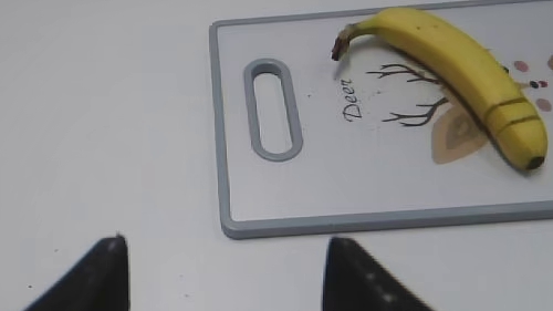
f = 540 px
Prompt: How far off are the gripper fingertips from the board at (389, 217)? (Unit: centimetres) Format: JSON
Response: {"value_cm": 27.6}

